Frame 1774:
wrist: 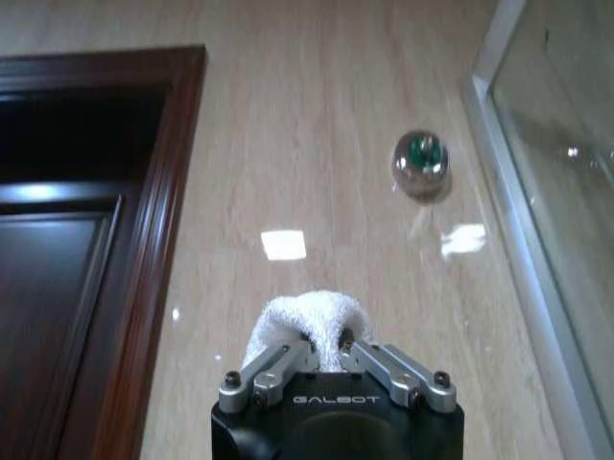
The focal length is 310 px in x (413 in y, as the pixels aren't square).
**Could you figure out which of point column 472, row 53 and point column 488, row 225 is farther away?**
point column 472, row 53

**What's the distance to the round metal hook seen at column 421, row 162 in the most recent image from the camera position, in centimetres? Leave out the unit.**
50

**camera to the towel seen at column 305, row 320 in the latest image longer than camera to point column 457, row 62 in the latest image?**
No.

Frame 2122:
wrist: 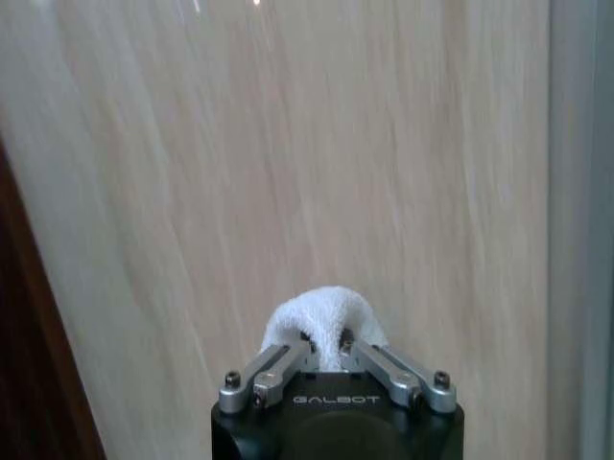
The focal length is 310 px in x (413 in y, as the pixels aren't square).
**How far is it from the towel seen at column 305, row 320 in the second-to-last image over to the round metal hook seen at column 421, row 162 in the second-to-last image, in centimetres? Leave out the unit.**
38

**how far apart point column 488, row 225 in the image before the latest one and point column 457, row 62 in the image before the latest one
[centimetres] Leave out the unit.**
29

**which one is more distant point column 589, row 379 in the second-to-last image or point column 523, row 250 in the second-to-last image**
point column 523, row 250 in the second-to-last image

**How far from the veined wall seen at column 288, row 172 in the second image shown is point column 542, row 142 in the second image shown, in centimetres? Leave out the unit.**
20

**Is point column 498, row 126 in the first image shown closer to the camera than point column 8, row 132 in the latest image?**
No.

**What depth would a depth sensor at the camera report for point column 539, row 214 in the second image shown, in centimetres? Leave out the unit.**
25

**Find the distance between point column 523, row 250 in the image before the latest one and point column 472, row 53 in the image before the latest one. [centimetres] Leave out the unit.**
34

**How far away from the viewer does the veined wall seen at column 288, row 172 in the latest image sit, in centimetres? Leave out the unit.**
25

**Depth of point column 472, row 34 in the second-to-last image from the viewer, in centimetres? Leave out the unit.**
65

